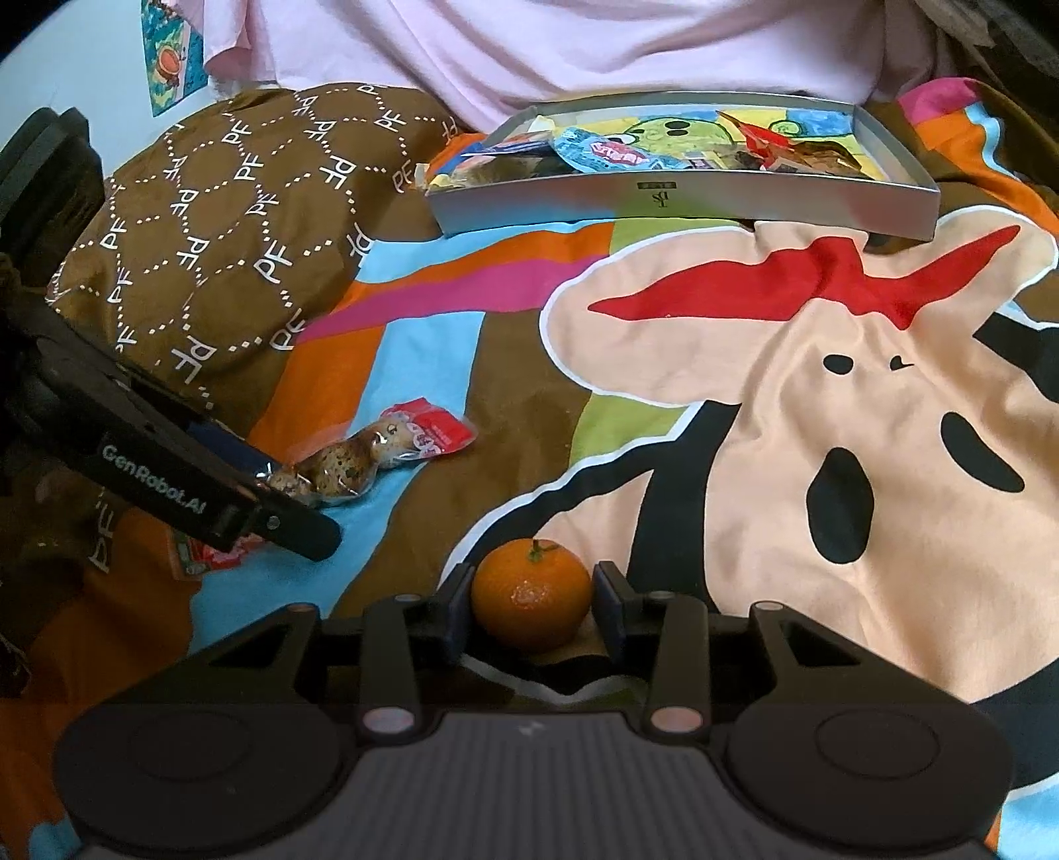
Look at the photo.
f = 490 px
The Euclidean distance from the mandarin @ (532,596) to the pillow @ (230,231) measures 15.1 inches.
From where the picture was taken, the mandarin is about 4.8 inches away.
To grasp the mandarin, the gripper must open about 1.3 inches.
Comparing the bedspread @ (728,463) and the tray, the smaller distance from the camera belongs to the bedspread.
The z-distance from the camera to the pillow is 12.3 inches.
